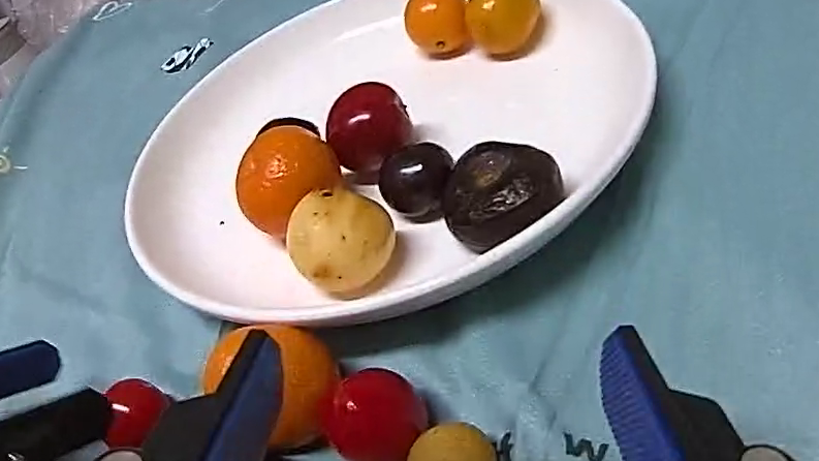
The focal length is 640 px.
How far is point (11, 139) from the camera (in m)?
0.446
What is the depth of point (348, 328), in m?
0.227
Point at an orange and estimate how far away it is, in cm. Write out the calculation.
Pixel: (285, 163)
Endpoints: (242, 212), (320, 139)
Apparent span = sqrt((320 - 242)^2 + (212 - 139)^2) = 107 px
True span: about 4.4 cm
Depth = focal length * true span / apparent span = 640 * 4.4 / 107 = 26.3 cm
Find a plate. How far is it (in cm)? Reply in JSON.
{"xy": [577, 98], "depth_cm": 28.7}
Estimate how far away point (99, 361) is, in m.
0.250
